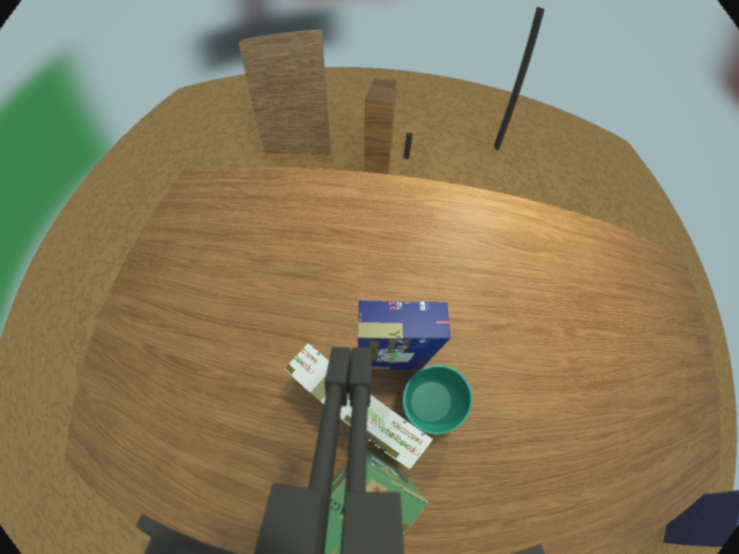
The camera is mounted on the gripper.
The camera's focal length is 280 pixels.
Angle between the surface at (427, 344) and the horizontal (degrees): 90
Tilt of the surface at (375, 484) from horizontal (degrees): 0
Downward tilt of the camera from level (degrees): 60
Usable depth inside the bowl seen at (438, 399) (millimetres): 45
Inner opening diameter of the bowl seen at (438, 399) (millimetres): 92
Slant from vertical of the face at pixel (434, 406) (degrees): 90
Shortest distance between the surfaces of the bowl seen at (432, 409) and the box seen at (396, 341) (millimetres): 5
